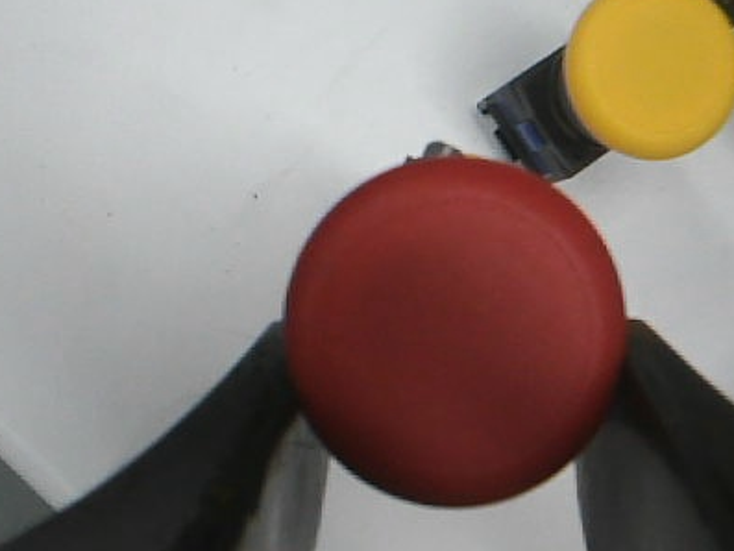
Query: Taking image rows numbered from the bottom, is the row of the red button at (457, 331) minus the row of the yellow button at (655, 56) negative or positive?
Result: negative
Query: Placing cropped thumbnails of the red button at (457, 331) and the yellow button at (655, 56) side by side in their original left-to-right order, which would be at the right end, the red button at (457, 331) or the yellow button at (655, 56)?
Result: the yellow button
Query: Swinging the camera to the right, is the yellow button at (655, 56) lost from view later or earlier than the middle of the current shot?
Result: later
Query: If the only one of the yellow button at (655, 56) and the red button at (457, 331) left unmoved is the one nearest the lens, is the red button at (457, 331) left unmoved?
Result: yes
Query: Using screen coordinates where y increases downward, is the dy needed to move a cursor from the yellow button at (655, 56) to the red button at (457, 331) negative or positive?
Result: positive
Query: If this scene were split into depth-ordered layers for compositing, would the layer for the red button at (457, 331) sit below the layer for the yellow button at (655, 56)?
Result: no
